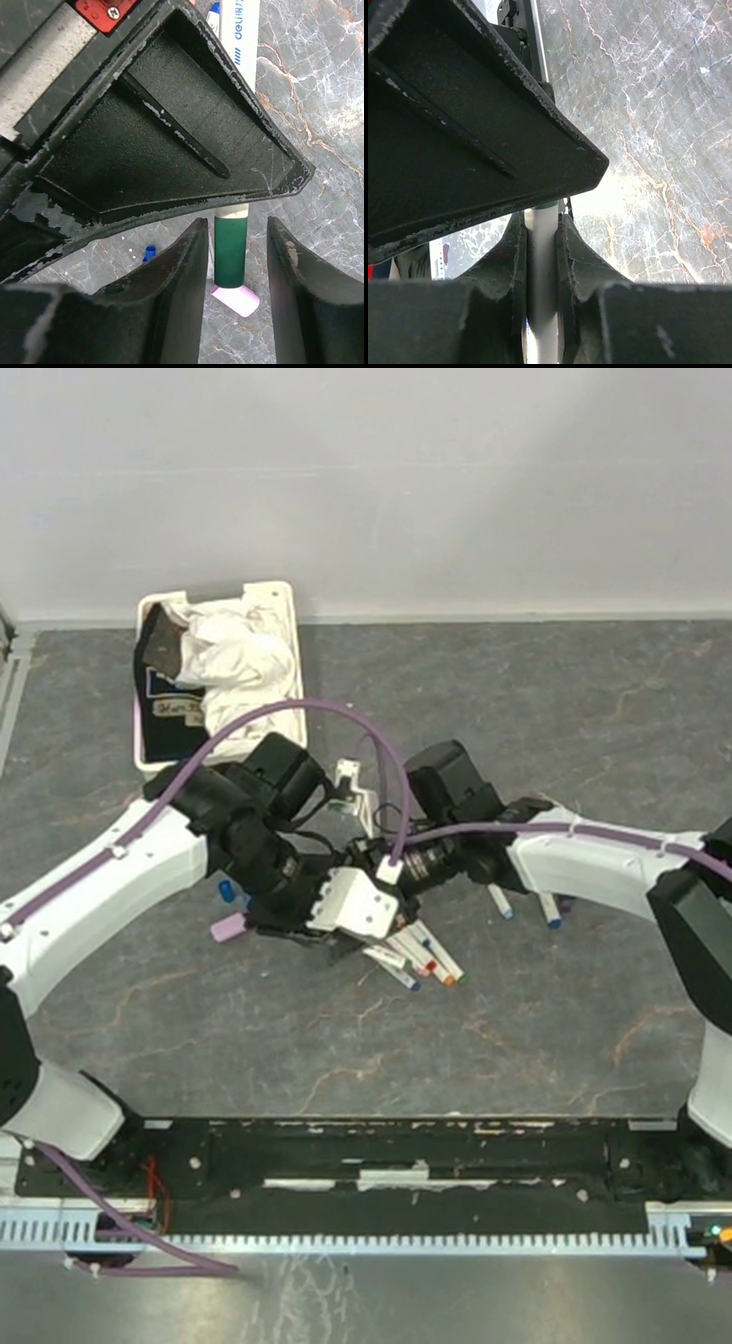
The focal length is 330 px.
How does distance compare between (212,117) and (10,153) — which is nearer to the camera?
(10,153)

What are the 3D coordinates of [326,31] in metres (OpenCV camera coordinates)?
(0.098, -0.103, 0.209)

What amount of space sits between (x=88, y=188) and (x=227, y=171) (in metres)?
0.045

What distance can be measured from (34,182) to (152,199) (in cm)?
3.4

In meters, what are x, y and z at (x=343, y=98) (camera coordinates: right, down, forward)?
(0.116, -0.061, 0.220)

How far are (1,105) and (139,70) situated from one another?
35mm

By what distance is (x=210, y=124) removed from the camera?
10.5 centimetres

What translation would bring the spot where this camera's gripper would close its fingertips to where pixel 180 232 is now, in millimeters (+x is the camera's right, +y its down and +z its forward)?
(-25, 25, 142)

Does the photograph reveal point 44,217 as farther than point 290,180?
No

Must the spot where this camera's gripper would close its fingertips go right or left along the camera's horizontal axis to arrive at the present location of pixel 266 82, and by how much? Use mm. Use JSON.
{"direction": "right", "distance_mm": 36}

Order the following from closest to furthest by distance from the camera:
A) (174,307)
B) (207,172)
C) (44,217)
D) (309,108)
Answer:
(174,307) → (44,217) → (207,172) → (309,108)

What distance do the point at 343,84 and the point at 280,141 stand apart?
13.9 cm

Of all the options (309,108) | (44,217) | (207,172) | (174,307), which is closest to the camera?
(174,307)

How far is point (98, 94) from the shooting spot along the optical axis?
0.077 m

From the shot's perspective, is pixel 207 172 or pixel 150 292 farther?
pixel 207 172

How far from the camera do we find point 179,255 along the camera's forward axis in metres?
0.099

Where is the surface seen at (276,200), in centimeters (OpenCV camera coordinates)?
(7.7, 1.5, 25.8)

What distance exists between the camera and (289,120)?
0.770ft

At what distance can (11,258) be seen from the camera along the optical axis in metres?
0.089

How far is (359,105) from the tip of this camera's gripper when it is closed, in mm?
146

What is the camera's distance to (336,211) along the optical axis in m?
0.248

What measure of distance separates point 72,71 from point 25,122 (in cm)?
1.4

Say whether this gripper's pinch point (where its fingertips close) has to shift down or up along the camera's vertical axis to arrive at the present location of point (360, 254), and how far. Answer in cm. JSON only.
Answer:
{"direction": "down", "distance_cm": 4.3}

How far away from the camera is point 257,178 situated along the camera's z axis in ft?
0.393

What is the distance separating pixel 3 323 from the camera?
0.036 m

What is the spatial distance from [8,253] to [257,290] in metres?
0.245

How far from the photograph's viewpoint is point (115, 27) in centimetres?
7.1
